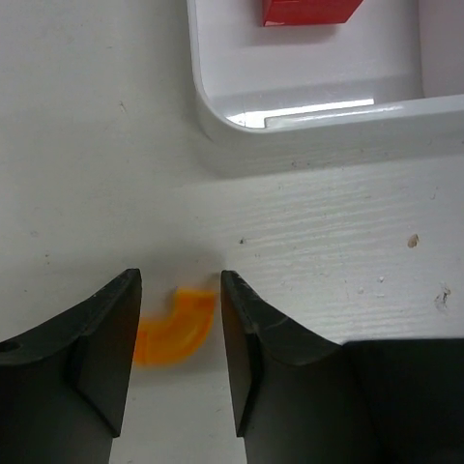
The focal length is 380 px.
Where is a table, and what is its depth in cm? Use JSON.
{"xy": [34, 145], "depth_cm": 15.2}
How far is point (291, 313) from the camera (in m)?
0.156
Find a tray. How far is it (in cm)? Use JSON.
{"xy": [324, 121], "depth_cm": 10.7}
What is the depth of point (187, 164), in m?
0.152
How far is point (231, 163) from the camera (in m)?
0.152
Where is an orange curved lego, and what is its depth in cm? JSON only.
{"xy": [174, 333], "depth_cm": 15.6}
